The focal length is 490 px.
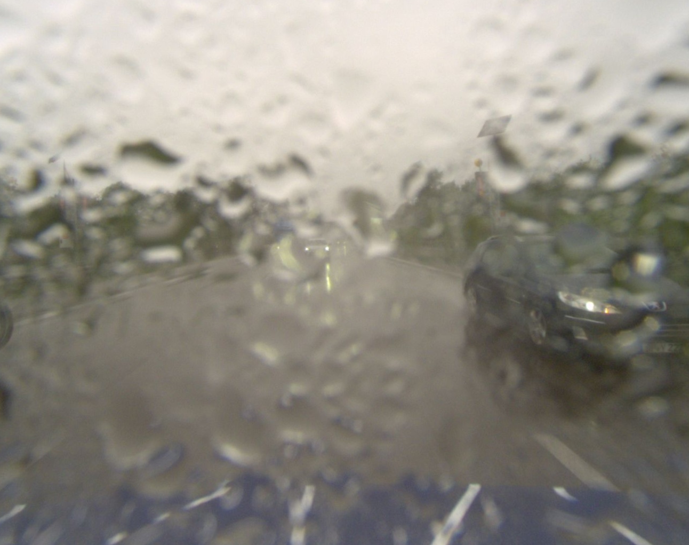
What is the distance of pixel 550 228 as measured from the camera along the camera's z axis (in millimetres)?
14980

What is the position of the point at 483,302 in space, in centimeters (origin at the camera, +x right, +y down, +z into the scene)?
(230, 48, 843)

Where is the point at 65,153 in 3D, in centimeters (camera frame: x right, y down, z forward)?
(-1247, -526, 2041)

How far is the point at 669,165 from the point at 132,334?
160ft

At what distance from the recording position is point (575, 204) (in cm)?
5711

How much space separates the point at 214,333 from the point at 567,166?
65.8 meters

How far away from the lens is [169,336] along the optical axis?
8.38 metres

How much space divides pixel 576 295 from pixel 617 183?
4859cm

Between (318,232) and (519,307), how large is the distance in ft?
12.0

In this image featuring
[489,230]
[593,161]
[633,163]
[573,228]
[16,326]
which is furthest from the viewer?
[593,161]

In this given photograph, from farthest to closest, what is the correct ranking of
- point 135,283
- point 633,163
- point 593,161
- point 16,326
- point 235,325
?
point 593,161
point 633,163
point 135,283
point 235,325
point 16,326

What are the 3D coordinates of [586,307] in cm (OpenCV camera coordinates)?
(368, 50, 779)

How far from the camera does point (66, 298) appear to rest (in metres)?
14.9

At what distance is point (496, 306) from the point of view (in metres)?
7.86

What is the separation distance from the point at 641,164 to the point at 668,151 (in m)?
2.37

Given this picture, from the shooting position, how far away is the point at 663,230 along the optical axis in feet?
31.0

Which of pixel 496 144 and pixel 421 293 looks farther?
pixel 496 144

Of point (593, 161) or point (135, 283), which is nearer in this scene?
point (135, 283)

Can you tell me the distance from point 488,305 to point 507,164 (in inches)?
605

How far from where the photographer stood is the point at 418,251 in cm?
3203

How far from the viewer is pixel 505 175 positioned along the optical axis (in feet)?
71.1

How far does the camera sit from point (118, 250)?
118 ft

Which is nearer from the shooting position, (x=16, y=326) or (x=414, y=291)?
(x=16, y=326)
